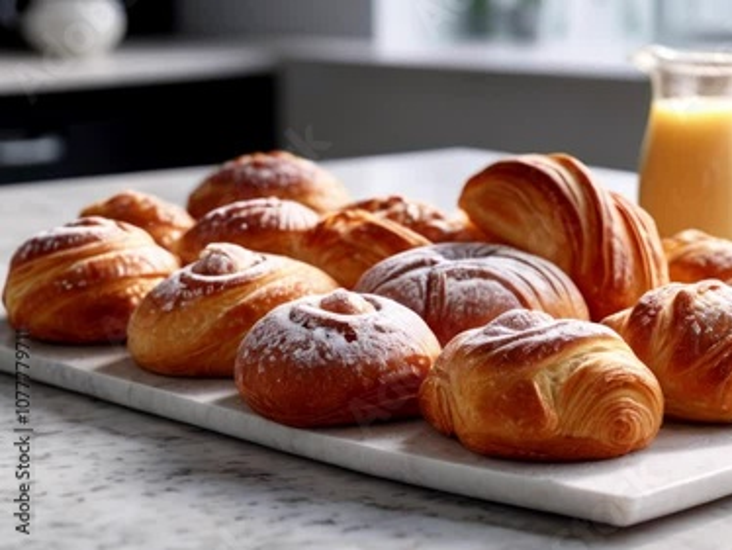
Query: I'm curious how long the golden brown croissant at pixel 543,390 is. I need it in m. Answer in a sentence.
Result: From one end to the other, the golden brown croissant at pixel 543,390 is roughly 0.12 metres.
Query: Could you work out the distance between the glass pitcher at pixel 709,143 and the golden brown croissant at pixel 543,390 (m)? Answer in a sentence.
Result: Measured in 3D, the distance from the glass pitcher at pixel 709,143 to the golden brown croissant at pixel 543,390 is 0.48 metres.
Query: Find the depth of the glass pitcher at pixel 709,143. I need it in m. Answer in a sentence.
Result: The distance from the camera to the glass pitcher at pixel 709,143 is 1.72 metres.
